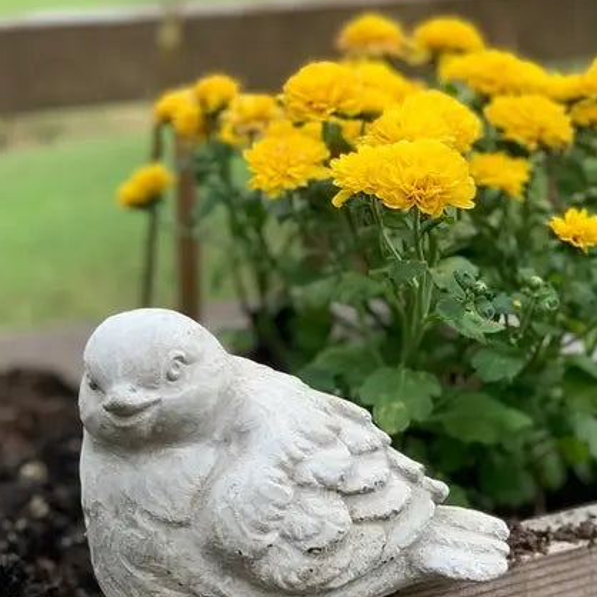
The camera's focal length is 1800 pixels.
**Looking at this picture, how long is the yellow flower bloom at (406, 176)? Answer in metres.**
About 0.053 m

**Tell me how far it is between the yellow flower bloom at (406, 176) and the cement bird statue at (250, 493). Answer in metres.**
About 0.132 m

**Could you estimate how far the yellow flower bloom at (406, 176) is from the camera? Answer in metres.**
About 0.672 m

